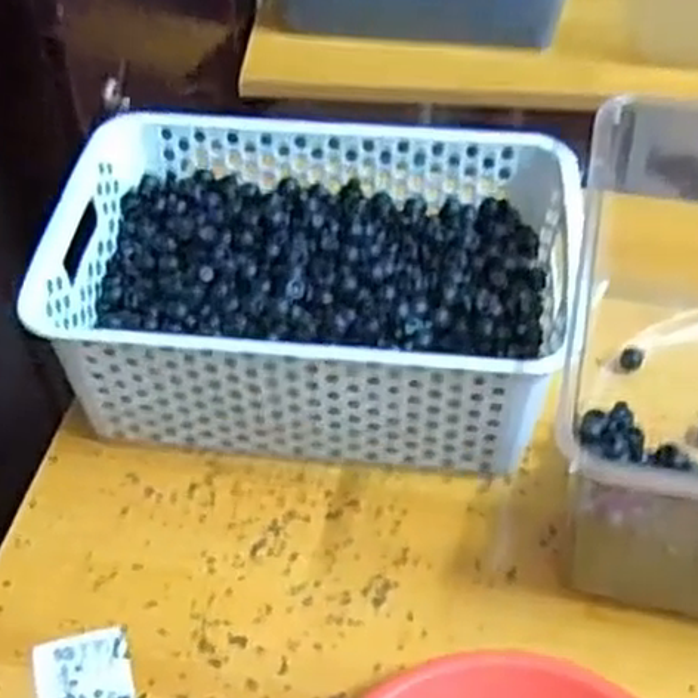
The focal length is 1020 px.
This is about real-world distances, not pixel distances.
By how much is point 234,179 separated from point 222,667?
32.9cm

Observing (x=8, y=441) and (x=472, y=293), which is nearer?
(x=472, y=293)

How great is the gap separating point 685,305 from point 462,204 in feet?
0.558

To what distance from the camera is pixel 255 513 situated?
1.963 feet

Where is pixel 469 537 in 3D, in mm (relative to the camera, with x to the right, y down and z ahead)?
(70, 110, 586)

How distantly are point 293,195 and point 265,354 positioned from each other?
0.172 meters

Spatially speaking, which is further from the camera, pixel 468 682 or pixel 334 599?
pixel 334 599

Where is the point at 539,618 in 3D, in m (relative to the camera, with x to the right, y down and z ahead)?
(0.104, 0.148, 0.548)

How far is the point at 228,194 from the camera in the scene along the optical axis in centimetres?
68.7

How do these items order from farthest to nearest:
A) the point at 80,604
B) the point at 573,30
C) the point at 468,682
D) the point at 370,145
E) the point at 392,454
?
1. the point at 573,30
2. the point at 370,145
3. the point at 392,454
4. the point at 80,604
5. the point at 468,682

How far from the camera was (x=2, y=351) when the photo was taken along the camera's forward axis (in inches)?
26.40

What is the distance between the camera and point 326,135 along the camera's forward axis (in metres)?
0.687

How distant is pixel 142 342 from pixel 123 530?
116mm

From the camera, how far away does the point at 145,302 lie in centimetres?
63.6

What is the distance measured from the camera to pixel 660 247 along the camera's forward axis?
27.79 inches

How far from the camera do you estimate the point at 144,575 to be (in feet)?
1.860

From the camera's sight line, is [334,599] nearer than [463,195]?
Yes

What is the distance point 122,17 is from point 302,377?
1.083ft

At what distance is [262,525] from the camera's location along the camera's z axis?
59.2cm

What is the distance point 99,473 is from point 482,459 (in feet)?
0.769

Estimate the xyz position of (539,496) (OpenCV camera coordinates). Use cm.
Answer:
(11.3, 8.8, 60.2)

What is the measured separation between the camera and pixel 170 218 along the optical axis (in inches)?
26.59

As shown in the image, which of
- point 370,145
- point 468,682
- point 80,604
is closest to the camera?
point 468,682
